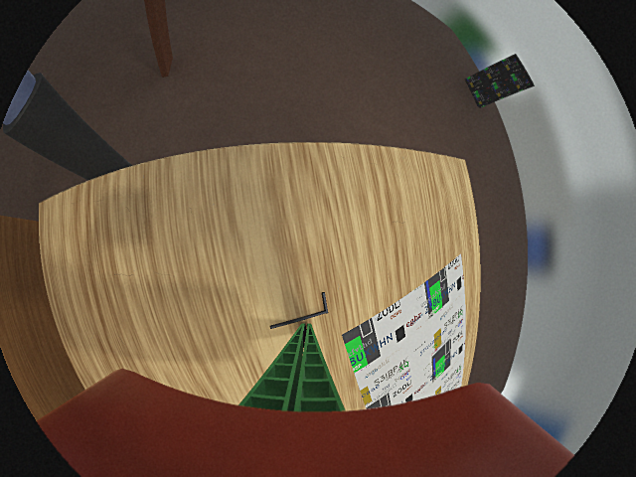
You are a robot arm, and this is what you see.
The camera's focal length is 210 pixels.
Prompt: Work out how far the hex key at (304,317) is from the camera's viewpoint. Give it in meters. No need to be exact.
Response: Approx. 0.16 m.

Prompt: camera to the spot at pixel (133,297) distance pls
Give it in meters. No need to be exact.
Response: Approx. 0.11 m.

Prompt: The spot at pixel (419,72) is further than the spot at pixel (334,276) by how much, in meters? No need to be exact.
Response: Approx. 1.21 m.

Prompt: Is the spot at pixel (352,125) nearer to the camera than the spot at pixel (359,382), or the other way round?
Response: The spot at pixel (359,382).

